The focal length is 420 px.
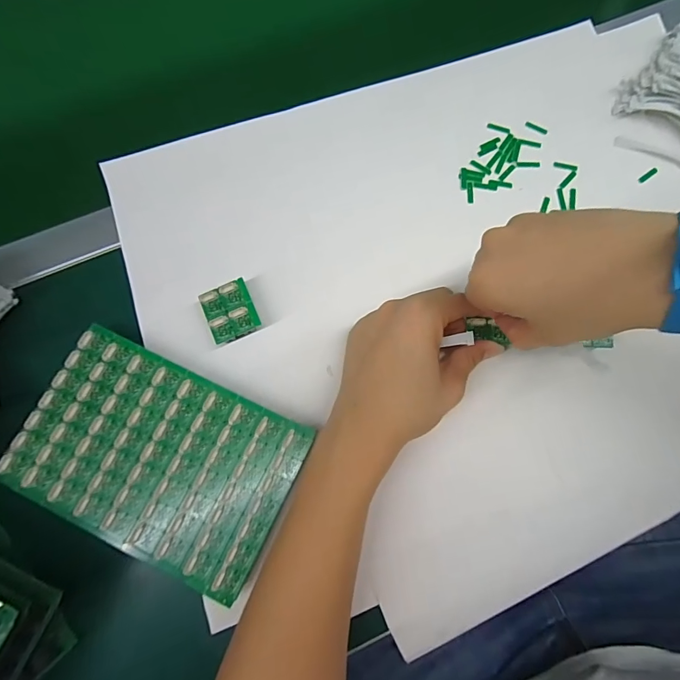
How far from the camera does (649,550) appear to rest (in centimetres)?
42.3

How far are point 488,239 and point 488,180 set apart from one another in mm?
151

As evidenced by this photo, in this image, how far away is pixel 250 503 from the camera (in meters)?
0.303

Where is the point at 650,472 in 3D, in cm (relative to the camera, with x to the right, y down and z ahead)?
(23.5, 9.9, 30.2)

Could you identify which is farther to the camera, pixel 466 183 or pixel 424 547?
pixel 466 183

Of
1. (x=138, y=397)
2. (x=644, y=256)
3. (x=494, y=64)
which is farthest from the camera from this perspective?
(x=494, y=64)

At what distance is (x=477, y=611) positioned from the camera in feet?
0.968

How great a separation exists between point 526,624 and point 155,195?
21.41 inches

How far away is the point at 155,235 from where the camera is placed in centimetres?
36.7

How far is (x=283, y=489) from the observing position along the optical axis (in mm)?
305

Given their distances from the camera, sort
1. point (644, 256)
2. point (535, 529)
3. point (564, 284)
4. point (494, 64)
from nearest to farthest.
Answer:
point (644, 256) → point (564, 284) → point (535, 529) → point (494, 64)

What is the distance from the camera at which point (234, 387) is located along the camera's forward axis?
0.336 metres

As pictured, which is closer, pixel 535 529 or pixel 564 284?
pixel 564 284

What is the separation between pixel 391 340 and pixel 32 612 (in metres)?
0.274

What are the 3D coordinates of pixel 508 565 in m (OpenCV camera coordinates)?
(0.118, 0.155, 0.291)

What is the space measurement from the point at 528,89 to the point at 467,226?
15.4 centimetres

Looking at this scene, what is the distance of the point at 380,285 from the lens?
36.7 cm

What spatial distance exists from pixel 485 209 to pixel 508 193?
2.6 centimetres

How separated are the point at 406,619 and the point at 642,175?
407mm

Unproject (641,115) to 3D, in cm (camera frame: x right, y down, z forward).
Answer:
(27.9, -20.9, 34.7)

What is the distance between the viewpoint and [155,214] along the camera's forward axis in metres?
0.370

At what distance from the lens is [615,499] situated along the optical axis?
0.988 feet

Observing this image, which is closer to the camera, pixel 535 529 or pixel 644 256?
pixel 644 256
